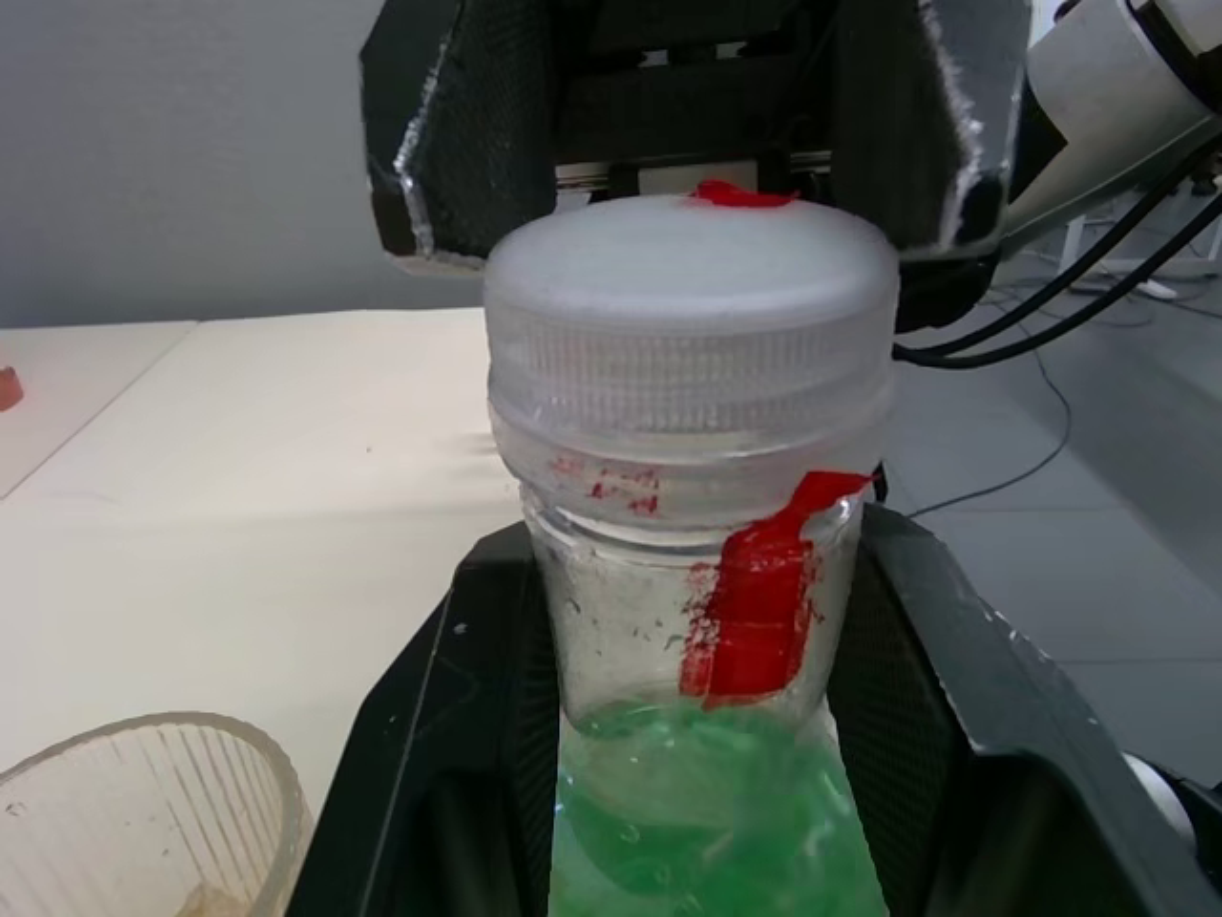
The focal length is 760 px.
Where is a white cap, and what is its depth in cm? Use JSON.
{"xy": [669, 329], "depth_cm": 5.3}
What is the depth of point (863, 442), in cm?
6.1
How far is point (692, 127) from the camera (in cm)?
11.1
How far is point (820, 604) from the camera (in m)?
0.069
